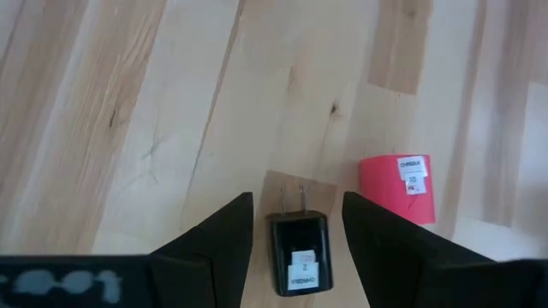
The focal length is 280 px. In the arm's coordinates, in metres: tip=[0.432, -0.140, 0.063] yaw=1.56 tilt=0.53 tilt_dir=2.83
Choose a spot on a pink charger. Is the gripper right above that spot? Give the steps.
Pink charger: pixel (398, 186)
Where the gripper would land: (274, 203)
Gap right in the image ~ 0.063 m
Gap up in the image ~ 0.009 m
Image right, in the arm's axes = (cos(yaw), sin(yaw)) = (cos(1.56), sin(1.56)) = (0.011, 1.000)
Image up, in the arm's axes = (-sin(yaw), cos(yaw)) = (-1.000, 0.011)
Move = gap right * image right + gap up * image up = 0.063 * (0.011, 1.000) + 0.009 * (-1.000, 0.011) = (-0.008, 0.063) m
Goal = tip + move = (0.432, -0.140) + (-0.008, 0.063) = (0.424, -0.077) m
Length of the move = sqrt((-0.008)**2 + 0.063**2) = 0.064 m
Lined up (within 0.02 m)? 0.064 >= 0.02, so no
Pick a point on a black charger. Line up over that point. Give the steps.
Black charger: pixel (299, 252)
Where the gripper would land: (274, 203)
Gap right in the image ~ 0.007 m
Gap up in the image ~ -0.025 m
Image right, in the arm's axes = (cos(yaw), sin(yaw)) = (cos(1.56), sin(1.56)) = (0.011, 1.000)
Image up, in the arm's axes = (-sin(yaw), cos(yaw)) = (-1.000, 0.011)
Move = gap right * image right + gap up * image up = 0.007 * (0.011, 1.000) + (-0.025) * (-1.000, 0.011) = (0.025, 0.007) m
Goal = tip + move = (0.432, -0.140) + (0.025, 0.007) = (0.457, -0.133) m
Length of the move = sqrt(0.025**2 + 0.007**2) = 0.026 m
Already lined up (within 0.02 m)? 0.026 >= 0.02, so no
